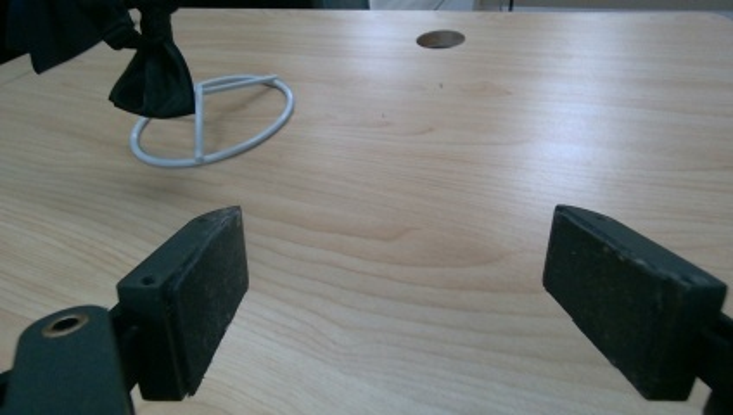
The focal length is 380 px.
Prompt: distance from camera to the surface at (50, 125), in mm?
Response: about 348 millimetres

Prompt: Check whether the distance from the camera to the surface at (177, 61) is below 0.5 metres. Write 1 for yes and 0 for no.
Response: 1

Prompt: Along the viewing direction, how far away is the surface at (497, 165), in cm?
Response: about 23.5 centimetres

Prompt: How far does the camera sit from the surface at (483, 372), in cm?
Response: about 14.9 centimetres

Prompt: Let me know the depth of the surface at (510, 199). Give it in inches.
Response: about 8.4 inches

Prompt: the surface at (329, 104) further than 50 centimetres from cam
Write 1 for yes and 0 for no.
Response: 0

